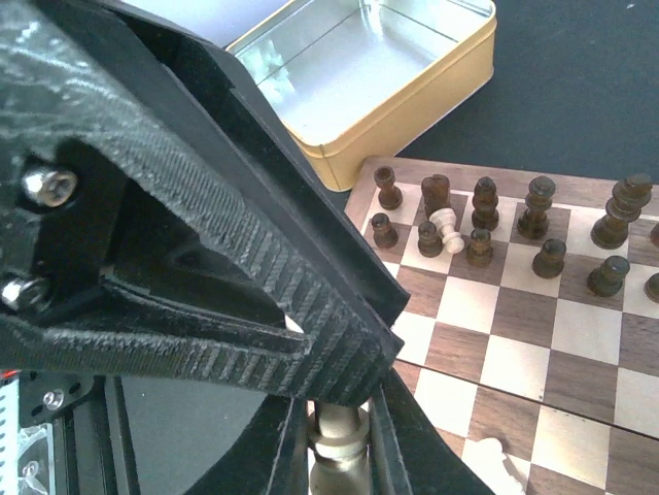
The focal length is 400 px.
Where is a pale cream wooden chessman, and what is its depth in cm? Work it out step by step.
Location: (445, 219)
Endpoints: (439, 210), (460, 250)
Apparent size = √((460 − 439)² + (250 − 210)²) = 45 px
Actual size ≈ 2.8 cm
Distance from the camera = focal length × actual size / apparent size = 400 × 2.8 / 45 = 24.9 cm
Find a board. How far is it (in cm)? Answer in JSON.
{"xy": [520, 358], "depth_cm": 21.5}
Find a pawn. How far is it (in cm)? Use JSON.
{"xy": [608, 277], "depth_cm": 20.3}
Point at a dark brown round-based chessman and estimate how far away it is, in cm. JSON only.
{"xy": [389, 196], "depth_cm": 27.3}
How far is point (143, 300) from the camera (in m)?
0.083
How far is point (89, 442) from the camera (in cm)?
29.4
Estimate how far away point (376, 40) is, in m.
0.420
